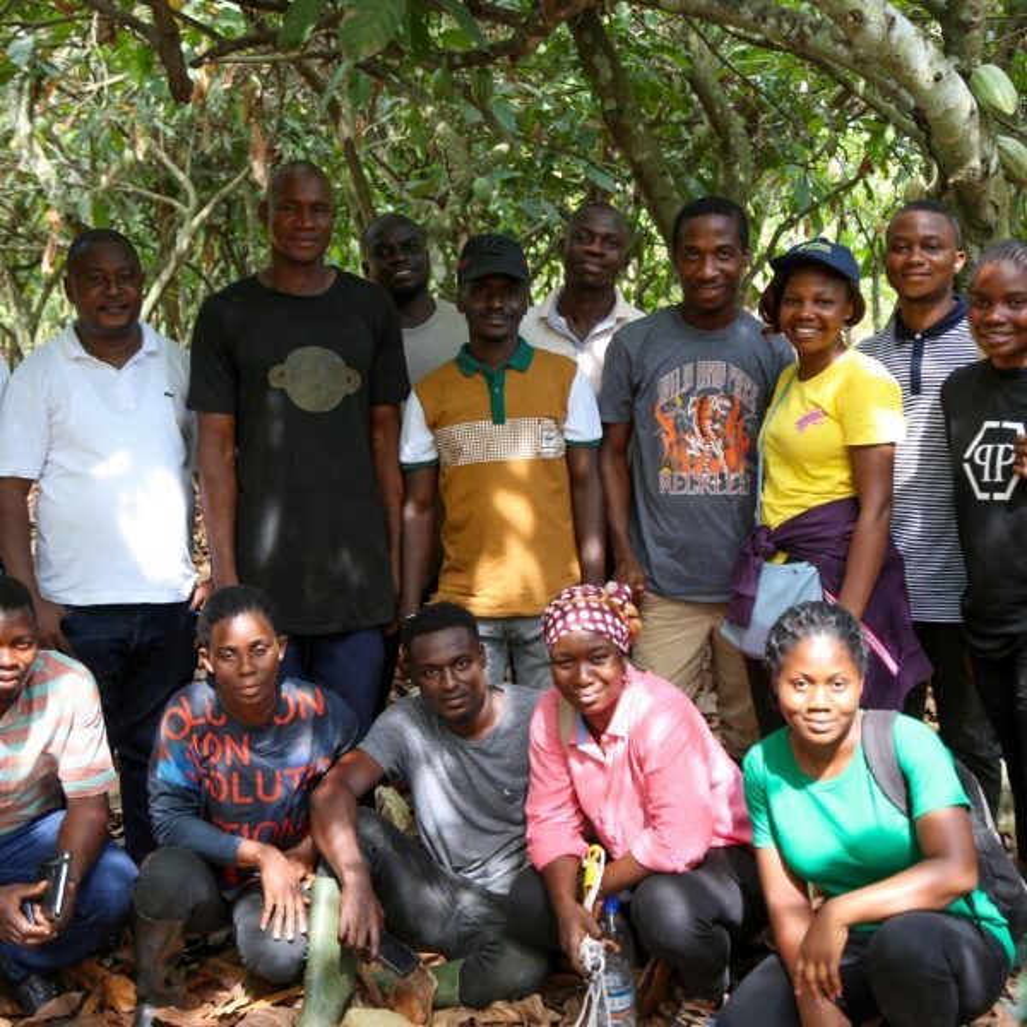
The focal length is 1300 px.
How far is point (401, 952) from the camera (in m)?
3.391
